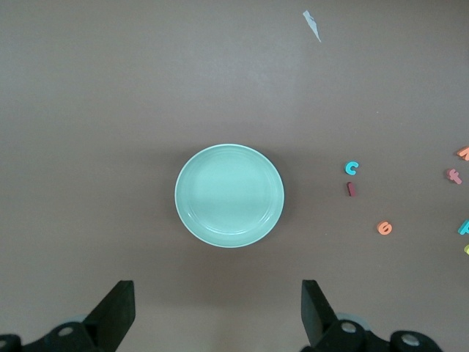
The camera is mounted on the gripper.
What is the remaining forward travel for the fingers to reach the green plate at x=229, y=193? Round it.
37 cm more.
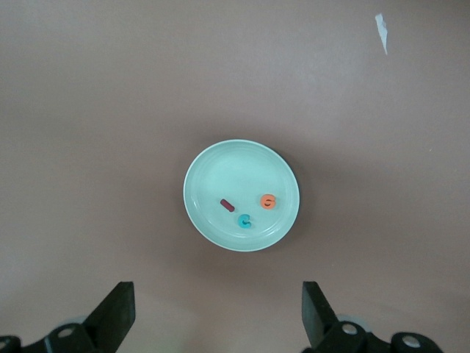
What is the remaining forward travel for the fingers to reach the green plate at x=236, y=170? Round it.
33 cm more.
